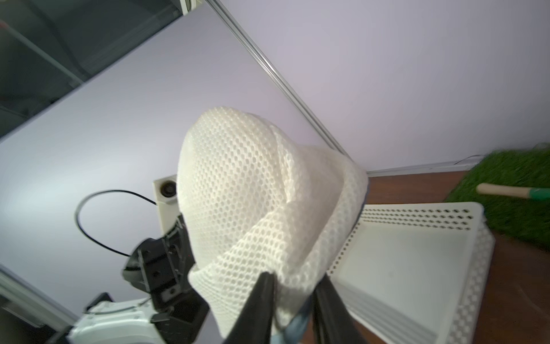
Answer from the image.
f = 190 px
The TCP must translate sideways to align with the white perforated plastic basket at [409, 269], by 27 centimetres right.
The forward offset of the white perforated plastic basket at [409, 269] from the gripper's fingertips along the gripper's pointing direction is 23 centimetres.
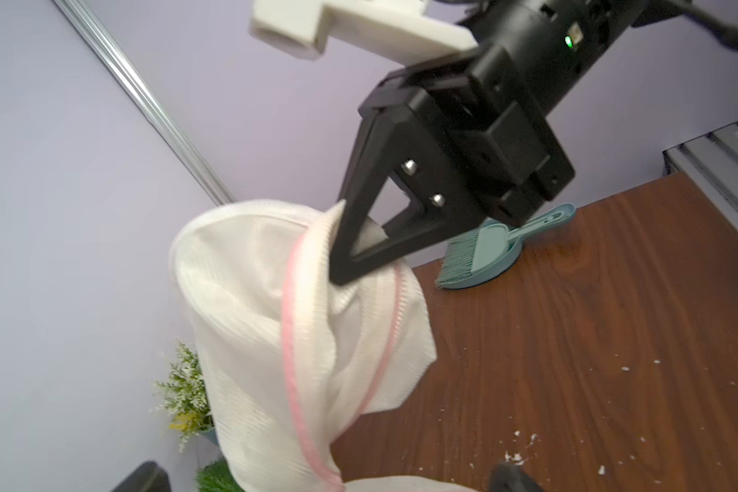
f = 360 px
The forward offset of the fabric at [313, 352] from the gripper's fingertips along the gripper's pointing direction is 6 centimetres.
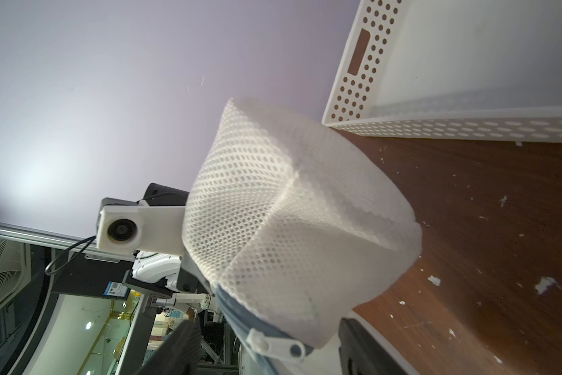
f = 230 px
The forward offset of the white perforated plastic basket at [461, 69] from the gripper's fingertips along the gripper's pointing direction is 24 centimetres.
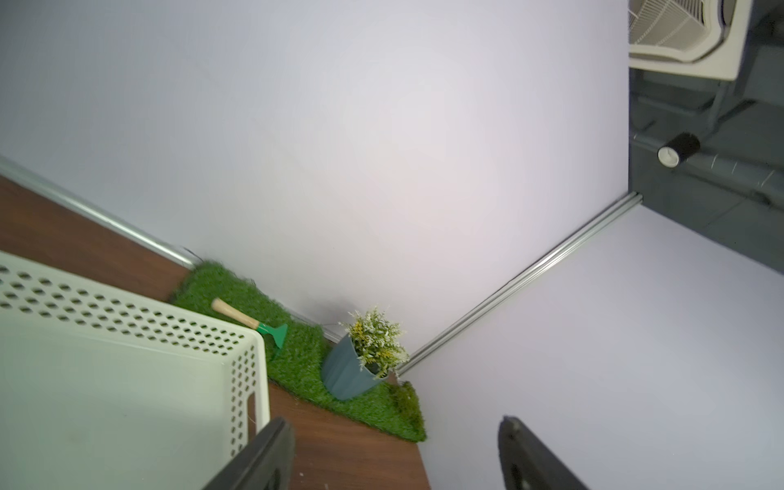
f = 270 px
The forward offset of the white perforated plastic basket at [134, 399] from the gripper's fingertips along the gripper's pointing direction is 18 centimetres.
